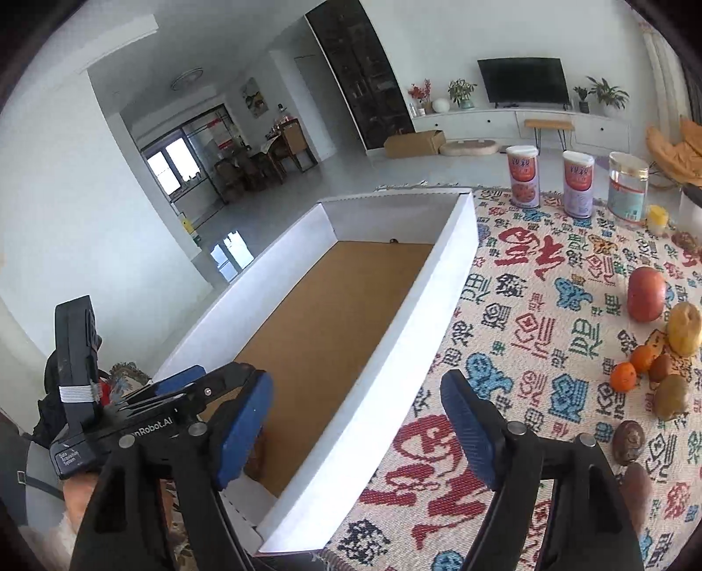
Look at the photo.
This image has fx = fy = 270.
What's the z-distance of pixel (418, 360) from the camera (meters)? Around 0.264 meters.
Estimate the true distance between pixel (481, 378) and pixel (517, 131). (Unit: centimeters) Around 279.7 centimeters.
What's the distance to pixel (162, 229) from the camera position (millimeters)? Approximately 1496 millimeters.
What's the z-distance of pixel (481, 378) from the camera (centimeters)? 26.0 centimeters, roughly.
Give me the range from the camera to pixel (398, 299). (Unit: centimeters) Roughly 38.7 centimeters.
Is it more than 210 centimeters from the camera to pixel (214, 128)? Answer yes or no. yes
